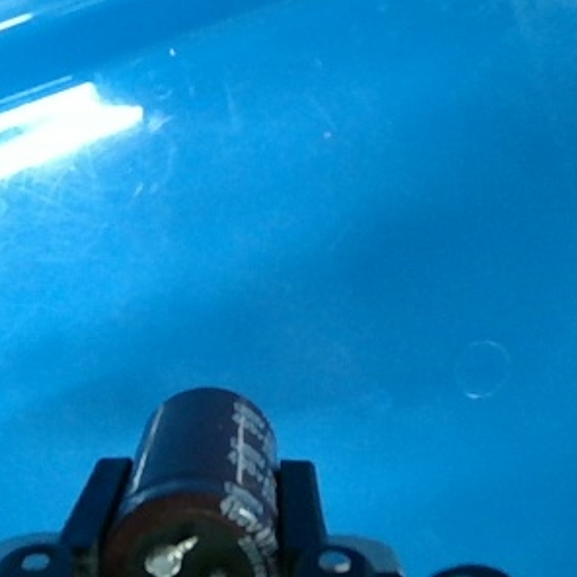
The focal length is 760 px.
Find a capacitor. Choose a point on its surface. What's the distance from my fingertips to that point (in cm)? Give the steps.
Where the fingertips would meet: pixel (202, 529), depth ~ 16.4 cm
Capacitor: pixel (207, 466), depth ~ 12.6 cm
Forward = object depth - fingertip depth = 12.6 - 16.4 = -3.8 cm
Right of the fingertips ~ 0.3 cm
Down from the fingertips ~ -2.5 cm
Distance = sqrt(forward**2 + right**2 + down**2) = sqrt((-3.8)**2 + 0.3**2 + (-2.5)**2) = 4.6 cm
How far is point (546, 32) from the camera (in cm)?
18.7
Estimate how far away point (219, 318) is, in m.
0.199
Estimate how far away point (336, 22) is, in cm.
18.4
